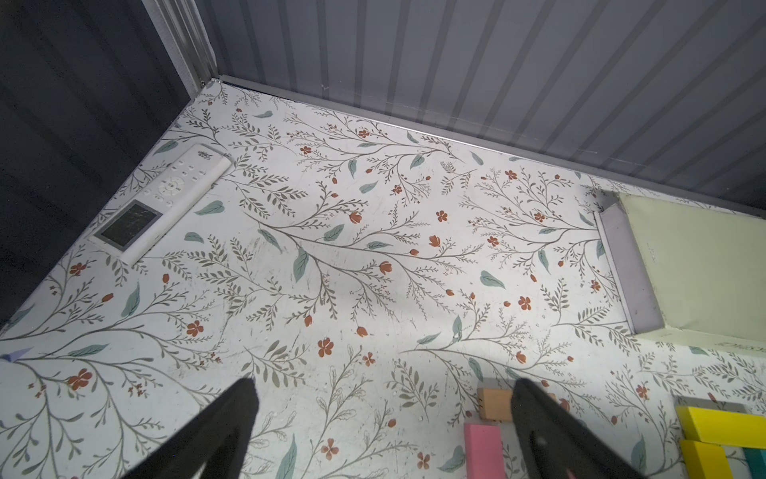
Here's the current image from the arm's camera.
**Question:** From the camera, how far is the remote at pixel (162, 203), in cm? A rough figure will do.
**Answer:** 30 centimeters

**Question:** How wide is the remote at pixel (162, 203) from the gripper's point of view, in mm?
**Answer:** 55 millimeters

